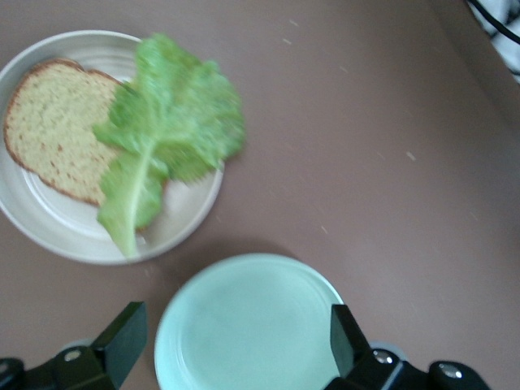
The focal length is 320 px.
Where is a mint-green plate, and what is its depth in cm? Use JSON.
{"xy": [252, 328], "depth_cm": 32.7}
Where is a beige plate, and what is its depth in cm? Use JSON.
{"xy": [49, 227], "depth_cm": 27.8}
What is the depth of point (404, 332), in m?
0.363
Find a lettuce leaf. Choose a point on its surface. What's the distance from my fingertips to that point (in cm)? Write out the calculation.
Where the fingertips would meet: at (241, 310), depth ≈ 16.4 cm
Lettuce leaf: at (166, 134), depth ≈ 25.3 cm
Ahead = object depth - fingertip depth = 25.3 - 16.4 = 8.9 cm
Right of the fingertips ≈ -6.6 cm
Down from the fingertips ≈ -11.0 cm
Distance = sqrt(ahead^2 + right^2 + down^2) = sqrt(8.9^2 + (-6.6)^2 + (-11.0)^2) = 15.6 cm
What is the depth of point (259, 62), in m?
0.307
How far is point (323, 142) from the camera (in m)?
0.325
